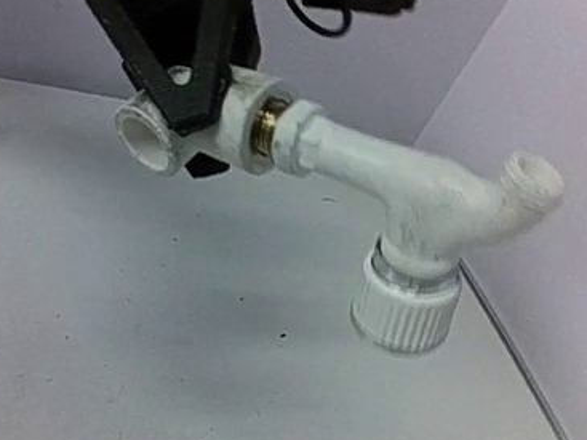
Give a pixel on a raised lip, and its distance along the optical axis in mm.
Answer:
(517, 360), 711 mm

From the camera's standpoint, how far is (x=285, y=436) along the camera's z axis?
44.8 centimetres

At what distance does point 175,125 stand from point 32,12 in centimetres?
57.8

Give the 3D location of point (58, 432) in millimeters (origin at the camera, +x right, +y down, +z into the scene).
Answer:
(-173, 155, 359)

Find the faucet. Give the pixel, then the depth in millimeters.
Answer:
(424,192), 162 millimeters

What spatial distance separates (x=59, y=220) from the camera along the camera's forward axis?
0.517m

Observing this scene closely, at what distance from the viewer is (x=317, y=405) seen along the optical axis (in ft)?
1.603

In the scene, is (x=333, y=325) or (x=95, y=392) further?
(x=333, y=325)

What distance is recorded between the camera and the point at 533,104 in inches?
30.18

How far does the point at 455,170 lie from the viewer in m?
0.163

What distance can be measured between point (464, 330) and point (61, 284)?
1.591 feet

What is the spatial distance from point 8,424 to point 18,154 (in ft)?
1.055

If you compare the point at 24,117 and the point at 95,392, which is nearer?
the point at 95,392

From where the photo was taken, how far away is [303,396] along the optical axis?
0.490 m

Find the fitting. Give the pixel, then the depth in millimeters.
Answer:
(170, 140), 189 millimeters

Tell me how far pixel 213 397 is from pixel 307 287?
0.649ft

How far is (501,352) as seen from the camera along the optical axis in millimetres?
674

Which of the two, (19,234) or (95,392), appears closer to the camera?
(95,392)

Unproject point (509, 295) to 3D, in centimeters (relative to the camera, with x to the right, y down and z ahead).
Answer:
(31.8, 11.0, 76.7)

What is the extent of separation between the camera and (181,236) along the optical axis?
1.901 feet
